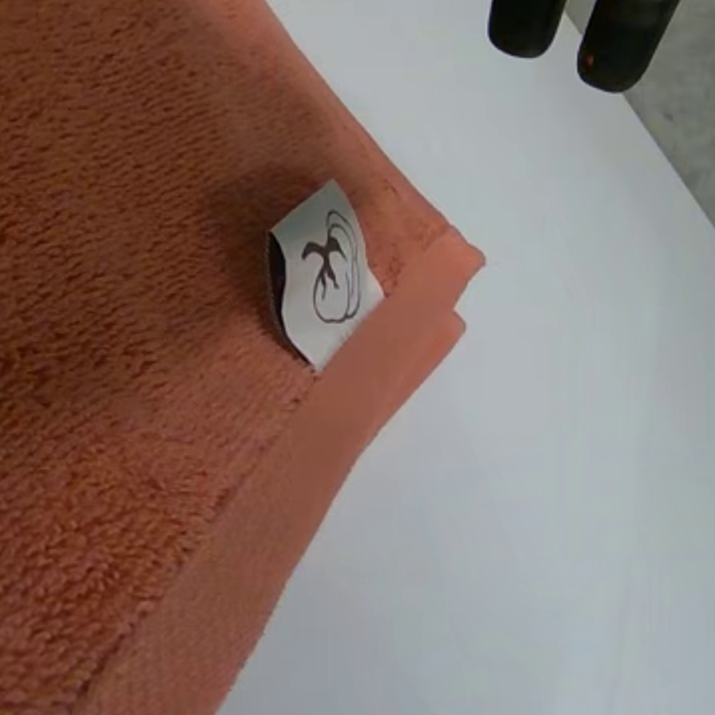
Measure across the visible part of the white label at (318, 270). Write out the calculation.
Actual size: about 3.4 cm
Opposite edges: (297, 206), (343, 344)
Apparent size = sqrt((343 - 297)^2 + (344 - 206)^2) = 145 px
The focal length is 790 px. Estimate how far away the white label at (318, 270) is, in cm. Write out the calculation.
Distance from the camera = focal length * actual size / apparent size = 790 * 3.4 / 145 = 18.5 cm
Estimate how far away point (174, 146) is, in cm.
17.3
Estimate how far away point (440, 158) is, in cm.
29.4
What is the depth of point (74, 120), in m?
0.157
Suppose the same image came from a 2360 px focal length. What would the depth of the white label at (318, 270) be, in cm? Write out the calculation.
Distance from the camera = focal length * actual size / apparent size = 2360 * 3.4 / 145 = 55.3 cm
